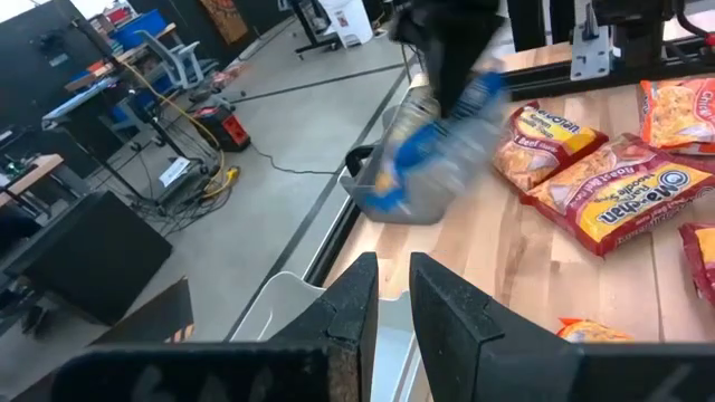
Give the distance from the end effector fingertips to the blue Maruchan noodle packet at <442, 146>. 19.0 cm.
Give the distance from the end effector fingertips to the red-and-yellow Maruchan packet at <627, 188>. 37.1 cm.
